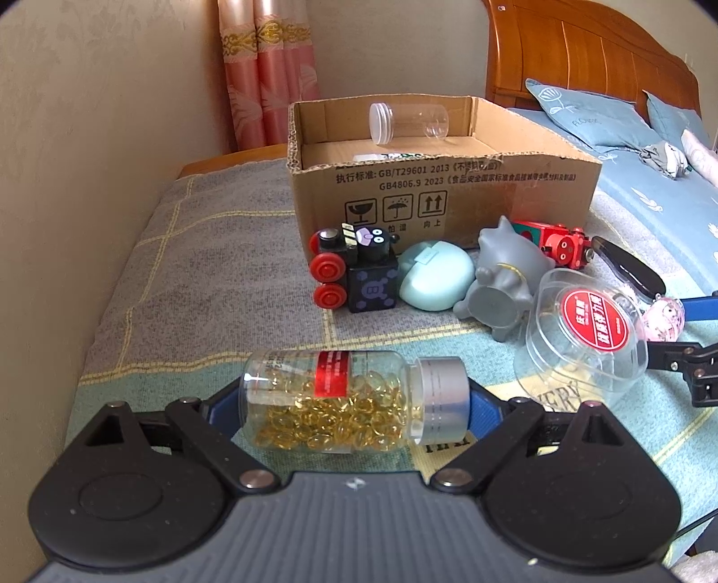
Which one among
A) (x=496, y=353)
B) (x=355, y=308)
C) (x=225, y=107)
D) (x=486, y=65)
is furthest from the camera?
(x=486, y=65)

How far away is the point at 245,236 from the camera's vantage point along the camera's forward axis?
26.9 cm

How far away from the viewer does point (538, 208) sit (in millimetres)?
229

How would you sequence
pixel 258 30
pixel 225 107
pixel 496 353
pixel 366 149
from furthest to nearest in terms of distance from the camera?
pixel 225 107 → pixel 258 30 → pixel 366 149 → pixel 496 353

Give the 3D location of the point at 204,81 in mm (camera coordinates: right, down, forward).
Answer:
(-281, -410, 479)

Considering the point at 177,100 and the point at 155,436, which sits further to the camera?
the point at 177,100

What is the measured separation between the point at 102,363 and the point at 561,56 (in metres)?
1.663

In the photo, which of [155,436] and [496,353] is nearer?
[155,436]

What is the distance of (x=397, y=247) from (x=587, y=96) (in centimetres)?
144.0

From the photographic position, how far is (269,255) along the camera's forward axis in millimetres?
251

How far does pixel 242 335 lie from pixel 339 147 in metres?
0.276

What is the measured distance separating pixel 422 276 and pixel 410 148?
243 mm

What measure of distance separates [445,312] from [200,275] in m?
0.180

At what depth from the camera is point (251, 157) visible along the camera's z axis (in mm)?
414

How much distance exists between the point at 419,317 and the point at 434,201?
7.7 cm

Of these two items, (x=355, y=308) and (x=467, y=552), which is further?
(x=355, y=308)

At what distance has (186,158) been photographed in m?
0.431

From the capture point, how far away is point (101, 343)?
0.195m

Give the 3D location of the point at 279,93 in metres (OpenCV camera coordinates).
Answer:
(-0.153, -0.422, 0.575)

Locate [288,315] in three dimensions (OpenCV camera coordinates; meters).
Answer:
(-0.043, 0.010, 0.210)

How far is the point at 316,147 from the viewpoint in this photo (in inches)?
14.96

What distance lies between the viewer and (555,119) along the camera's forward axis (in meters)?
0.930

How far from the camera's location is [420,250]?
217 millimetres
